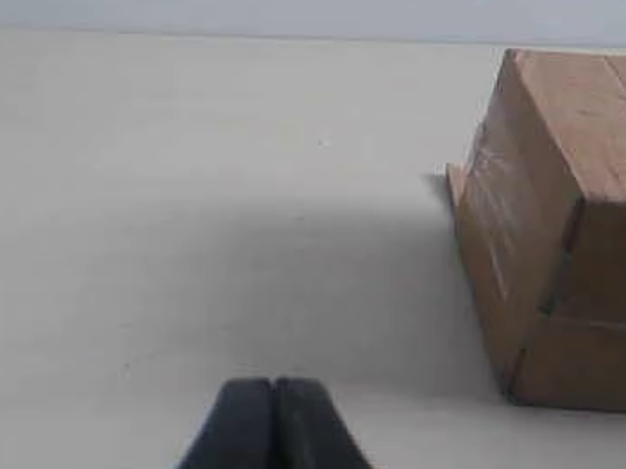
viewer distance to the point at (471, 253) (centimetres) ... 43.4
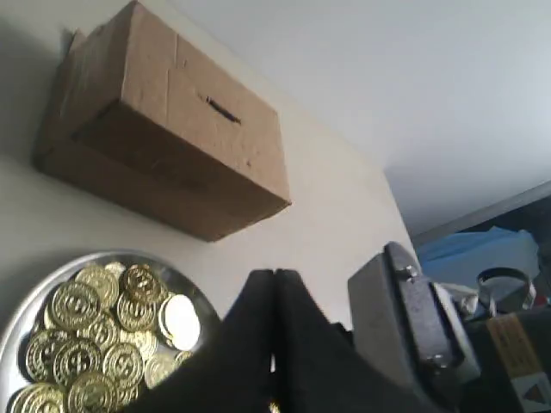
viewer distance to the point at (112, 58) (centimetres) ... 31.4
